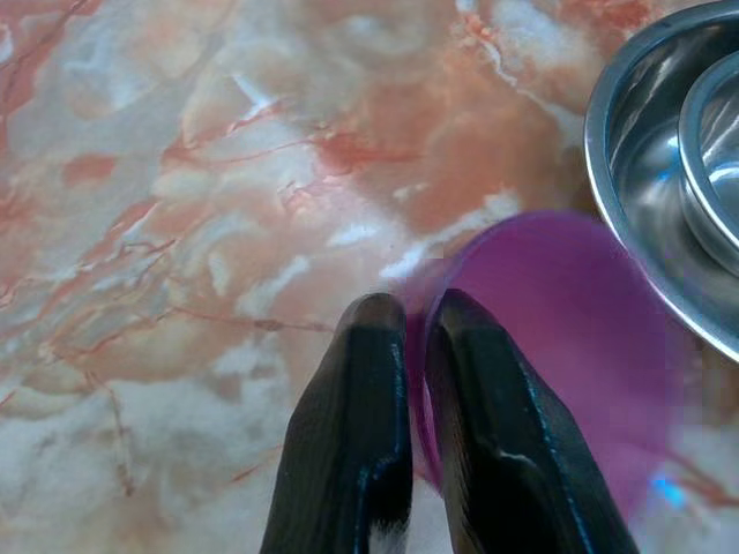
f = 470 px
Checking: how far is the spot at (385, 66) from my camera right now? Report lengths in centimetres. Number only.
25.7

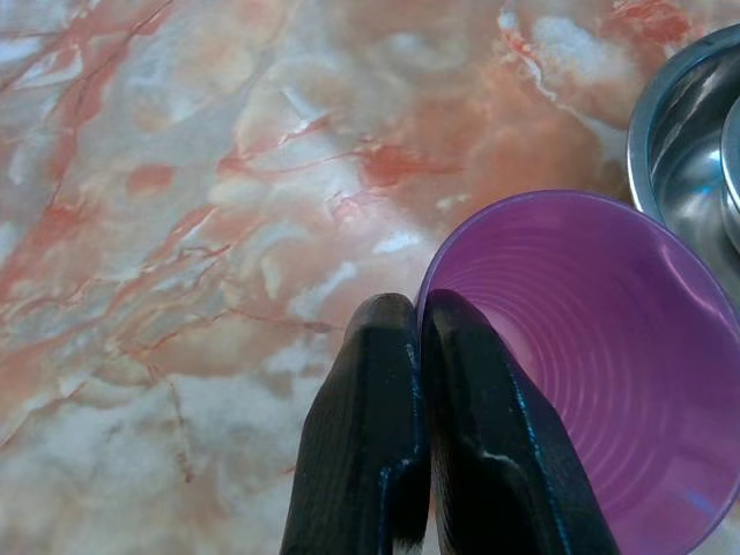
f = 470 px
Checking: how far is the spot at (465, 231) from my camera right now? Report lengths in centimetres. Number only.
11.2

